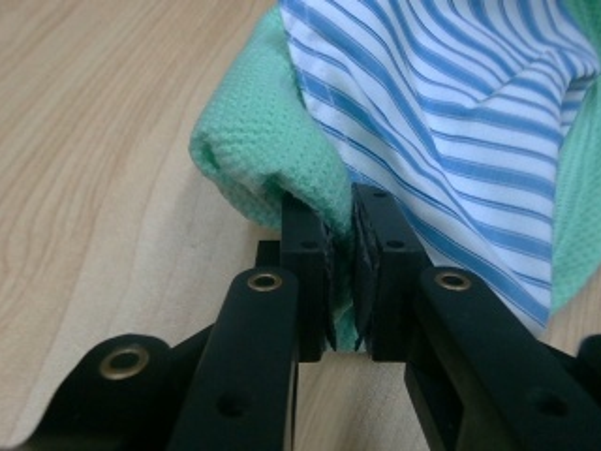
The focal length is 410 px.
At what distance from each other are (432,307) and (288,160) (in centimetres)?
4.2

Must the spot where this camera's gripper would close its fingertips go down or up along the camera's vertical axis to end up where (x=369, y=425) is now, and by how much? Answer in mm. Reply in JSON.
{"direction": "down", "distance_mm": 52}

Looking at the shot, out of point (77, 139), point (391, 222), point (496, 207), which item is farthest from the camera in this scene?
point (77, 139)

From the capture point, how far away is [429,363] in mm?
73

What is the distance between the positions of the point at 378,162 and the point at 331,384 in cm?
6.3

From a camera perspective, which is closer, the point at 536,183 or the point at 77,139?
the point at 536,183

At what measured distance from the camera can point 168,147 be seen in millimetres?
152

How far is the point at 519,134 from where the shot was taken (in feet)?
0.429

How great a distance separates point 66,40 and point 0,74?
0.099 ft

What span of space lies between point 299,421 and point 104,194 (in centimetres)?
9.9

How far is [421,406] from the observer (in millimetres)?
75

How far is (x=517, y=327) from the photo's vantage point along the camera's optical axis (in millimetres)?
62

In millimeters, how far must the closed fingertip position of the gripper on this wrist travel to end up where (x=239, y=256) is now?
37

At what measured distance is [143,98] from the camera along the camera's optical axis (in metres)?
0.163

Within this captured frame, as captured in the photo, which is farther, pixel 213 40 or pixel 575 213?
pixel 213 40

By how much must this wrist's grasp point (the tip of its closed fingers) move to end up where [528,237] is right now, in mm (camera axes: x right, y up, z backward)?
(53, -1, -1)

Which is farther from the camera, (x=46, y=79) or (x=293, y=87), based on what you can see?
(x=46, y=79)

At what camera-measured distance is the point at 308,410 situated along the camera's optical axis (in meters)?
0.111

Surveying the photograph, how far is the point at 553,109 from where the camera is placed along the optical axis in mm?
137

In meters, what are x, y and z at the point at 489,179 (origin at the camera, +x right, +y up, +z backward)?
(0.058, 0.014, -0.123)

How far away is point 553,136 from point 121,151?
15.0 centimetres

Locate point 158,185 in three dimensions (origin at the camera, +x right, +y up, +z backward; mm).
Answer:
(-50, 14, -144)

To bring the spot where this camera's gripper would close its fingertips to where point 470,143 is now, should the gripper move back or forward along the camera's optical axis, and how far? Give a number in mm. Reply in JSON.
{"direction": "forward", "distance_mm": 20}

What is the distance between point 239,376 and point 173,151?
0.114m

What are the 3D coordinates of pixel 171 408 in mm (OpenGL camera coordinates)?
(-19, -27, -61)

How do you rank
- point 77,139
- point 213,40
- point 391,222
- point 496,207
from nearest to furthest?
point 391,222, point 496,207, point 77,139, point 213,40

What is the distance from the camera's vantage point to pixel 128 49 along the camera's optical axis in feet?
0.576
